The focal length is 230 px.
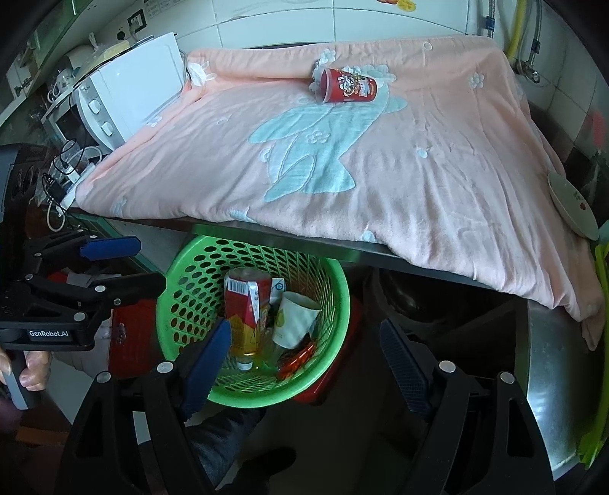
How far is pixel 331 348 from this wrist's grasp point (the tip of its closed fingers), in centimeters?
14.4

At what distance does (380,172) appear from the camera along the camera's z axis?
0.291 m

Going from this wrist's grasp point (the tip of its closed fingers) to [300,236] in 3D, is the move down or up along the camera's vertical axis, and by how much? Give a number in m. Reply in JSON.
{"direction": "up", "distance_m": 0.061}

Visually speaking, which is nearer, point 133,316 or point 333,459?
point 133,316

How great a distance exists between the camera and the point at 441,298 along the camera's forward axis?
0.595 metres

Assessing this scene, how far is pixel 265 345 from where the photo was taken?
40.3 cm

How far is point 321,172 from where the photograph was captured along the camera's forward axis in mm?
298

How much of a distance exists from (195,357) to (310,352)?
12.32 inches

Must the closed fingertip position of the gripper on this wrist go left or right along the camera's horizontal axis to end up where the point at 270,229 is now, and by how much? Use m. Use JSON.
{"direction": "left", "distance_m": 0.038}

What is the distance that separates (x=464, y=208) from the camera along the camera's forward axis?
0.828ft

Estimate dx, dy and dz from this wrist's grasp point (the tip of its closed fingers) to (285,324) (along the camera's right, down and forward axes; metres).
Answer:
(-0.032, 0.073, 0.249)

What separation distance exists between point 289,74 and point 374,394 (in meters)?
1.101

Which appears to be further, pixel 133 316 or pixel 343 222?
pixel 133 316

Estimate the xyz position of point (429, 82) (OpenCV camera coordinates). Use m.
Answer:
(0.297, -0.416, 0.376)

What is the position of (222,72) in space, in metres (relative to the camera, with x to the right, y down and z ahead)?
(-0.229, -0.525, 0.474)

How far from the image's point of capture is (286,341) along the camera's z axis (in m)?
0.377

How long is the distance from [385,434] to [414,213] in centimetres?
83.4

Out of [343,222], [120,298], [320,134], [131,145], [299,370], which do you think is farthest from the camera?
[131,145]

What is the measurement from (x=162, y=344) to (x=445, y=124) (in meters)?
0.635

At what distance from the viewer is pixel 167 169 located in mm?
338

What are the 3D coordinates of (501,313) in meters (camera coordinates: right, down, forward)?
(0.314, 0.086, 0.266)

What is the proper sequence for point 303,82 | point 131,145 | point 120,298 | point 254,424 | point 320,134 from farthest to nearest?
point 254,424, point 303,82, point 131,145, point 320,134, point 120,298

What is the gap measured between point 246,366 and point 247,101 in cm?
56.4

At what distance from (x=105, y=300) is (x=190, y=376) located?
0.254ft

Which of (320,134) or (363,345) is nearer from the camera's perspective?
(320,134)

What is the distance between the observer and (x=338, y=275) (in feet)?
0.972

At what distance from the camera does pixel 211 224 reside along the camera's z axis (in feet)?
0.917
